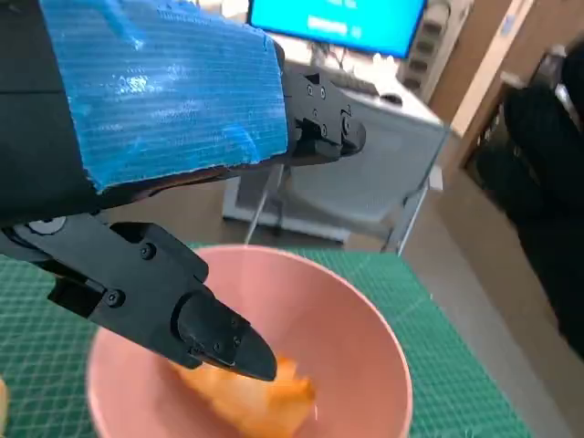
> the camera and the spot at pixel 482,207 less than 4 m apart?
Yes
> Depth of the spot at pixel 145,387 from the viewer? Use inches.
Around 8.7 in.
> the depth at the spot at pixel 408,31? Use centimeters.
Depth: 121.0 cm.
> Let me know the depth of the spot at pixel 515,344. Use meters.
I'd say 1.587 m.
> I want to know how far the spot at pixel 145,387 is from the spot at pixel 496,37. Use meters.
Best guess: 4.257 m.
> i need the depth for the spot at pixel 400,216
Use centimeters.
Somewhere near 110.9 cm.
